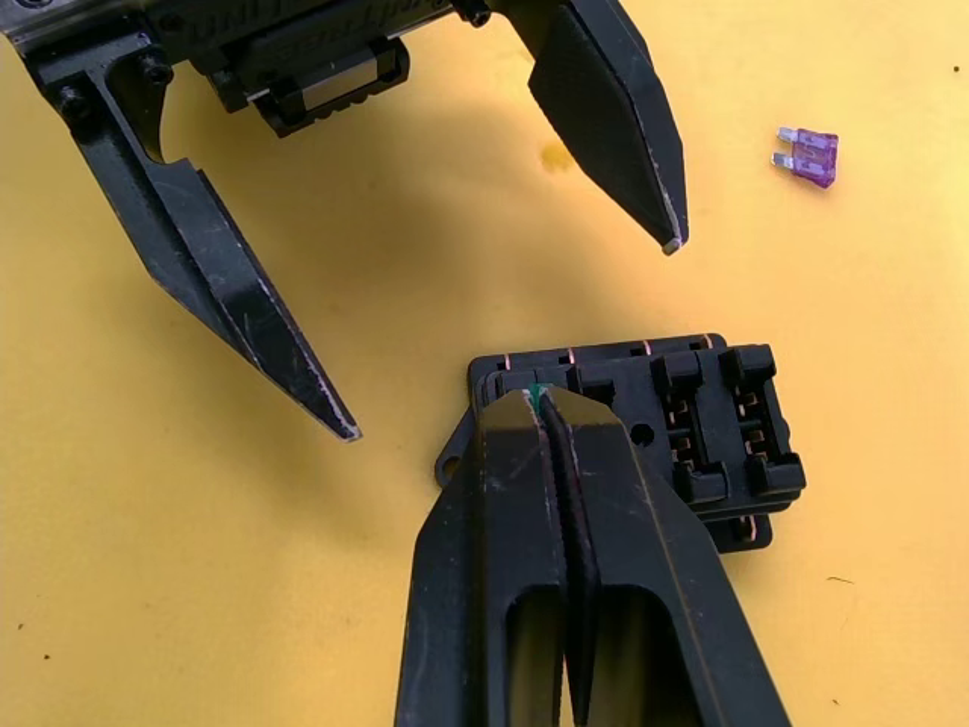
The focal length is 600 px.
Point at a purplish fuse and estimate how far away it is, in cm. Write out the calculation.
Location: (806, 156)
Endpoints: (774, 152), (836, 162)
Apparent size = sqrt((836 - 774)^2 + (162 - 152)^2) = 63 px
Actual size: about 1.8 cm
Distance from the camera = focal length * actual size / apparent size = 600 * 1.8 / 63 = 17.1 cm
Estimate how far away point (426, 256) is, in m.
0.145
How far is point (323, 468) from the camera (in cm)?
12.5
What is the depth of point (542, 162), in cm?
15.9
